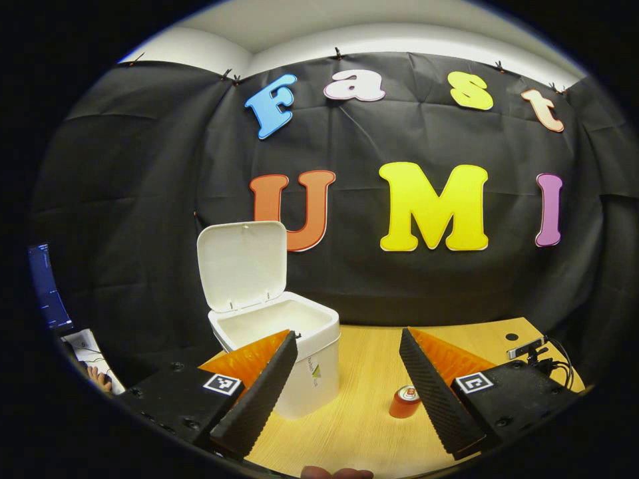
Q1. Is the spot at pixel (430, 245) nearer the camera than the spot at pixel (210, 260), or is it the reverse? Tell me briefly.
A1. the spot at pixel (210, 260)

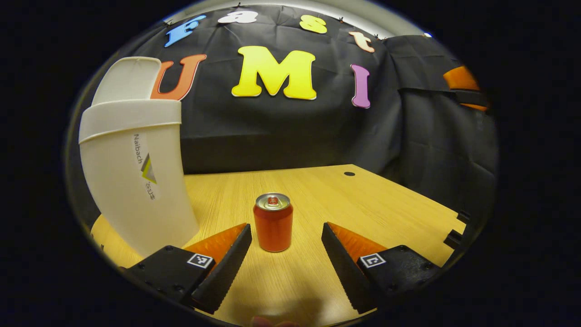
Q2. Is the spot at pixel (372, 96) nearer the camera than the spot at pixel (355, 194), or is it the reverse? Tell me briefly.
A2. the spot at pixel (355, 194)

